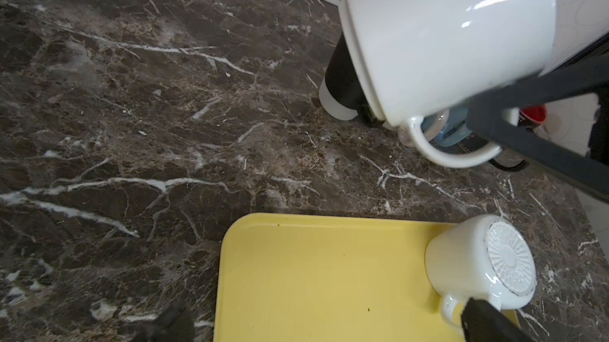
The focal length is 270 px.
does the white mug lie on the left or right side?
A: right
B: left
A: right
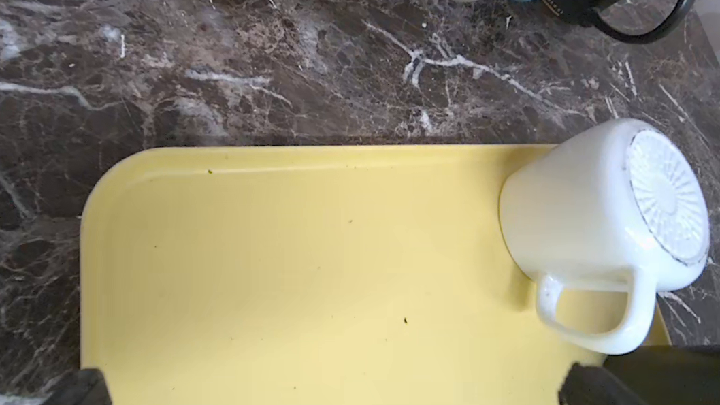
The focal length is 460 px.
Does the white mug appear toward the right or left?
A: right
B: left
A: right
